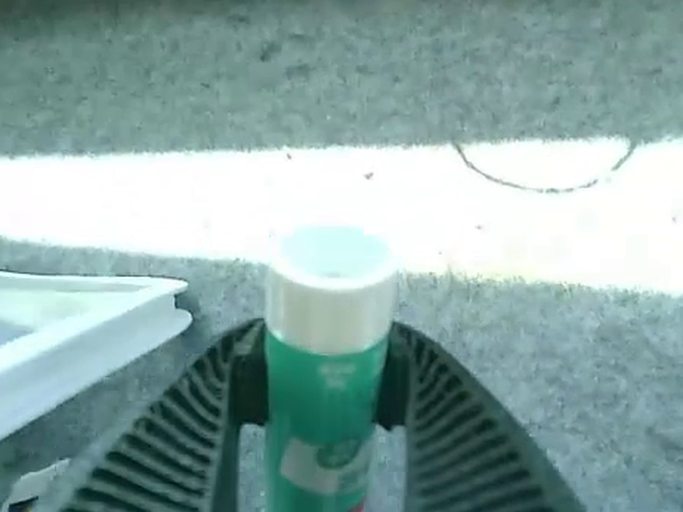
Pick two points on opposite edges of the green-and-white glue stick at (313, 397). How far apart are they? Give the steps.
True size ≈ 1.8 cm
Endpoints: (270, 394), (374, 402)
Size in pixels = √((374 - 270)² + (402 - 394)²) = 104 px
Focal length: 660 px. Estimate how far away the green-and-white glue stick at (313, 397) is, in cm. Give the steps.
Depth = focal length · true size / size in pixels = 660 · 1.8 / 104 = 11.4 cm
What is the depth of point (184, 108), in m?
0.347
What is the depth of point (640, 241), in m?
0.272
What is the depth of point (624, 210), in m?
0.279
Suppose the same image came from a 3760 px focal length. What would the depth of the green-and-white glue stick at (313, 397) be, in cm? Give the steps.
Depth = focal length · true size / size in pixels = 3760 · 1.8 / 104 = 65.1 cm
